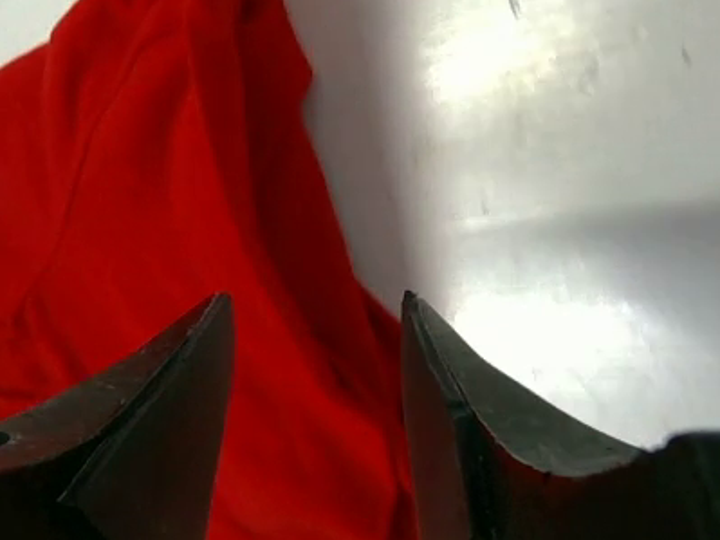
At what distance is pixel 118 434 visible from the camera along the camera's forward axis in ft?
0.261

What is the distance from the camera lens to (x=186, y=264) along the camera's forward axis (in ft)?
0.760

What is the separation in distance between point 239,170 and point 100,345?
0.410ft

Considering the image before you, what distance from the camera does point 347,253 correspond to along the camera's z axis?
20.0 cm

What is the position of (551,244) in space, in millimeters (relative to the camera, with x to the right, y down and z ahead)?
(46, -6, 172)

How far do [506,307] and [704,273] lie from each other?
48 mm

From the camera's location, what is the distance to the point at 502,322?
185mm

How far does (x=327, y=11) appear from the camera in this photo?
7.39 inches

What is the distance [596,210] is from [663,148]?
0.020 meters

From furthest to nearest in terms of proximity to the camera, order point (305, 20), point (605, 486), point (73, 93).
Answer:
point (73, 93) > point (305, 20) > point (605, 486)

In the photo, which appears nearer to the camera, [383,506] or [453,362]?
[453,362]

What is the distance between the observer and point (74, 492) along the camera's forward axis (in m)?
0.065

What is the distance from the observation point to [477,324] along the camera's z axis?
0.622 ft

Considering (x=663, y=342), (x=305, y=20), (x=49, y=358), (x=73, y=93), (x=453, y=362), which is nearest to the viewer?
(x=453, y=362)

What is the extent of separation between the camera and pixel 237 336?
208 millimetres

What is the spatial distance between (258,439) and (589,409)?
9.8 centimetres

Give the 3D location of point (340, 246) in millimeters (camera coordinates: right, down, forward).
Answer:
(-6, -7, 199)

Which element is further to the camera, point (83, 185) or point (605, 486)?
point (83, 185)

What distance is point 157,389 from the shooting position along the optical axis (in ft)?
0.311

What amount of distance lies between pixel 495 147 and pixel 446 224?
0.97 inches

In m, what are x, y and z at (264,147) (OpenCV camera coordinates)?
(-0.026, -0.034, 0.192)

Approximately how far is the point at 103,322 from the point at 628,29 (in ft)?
0.659
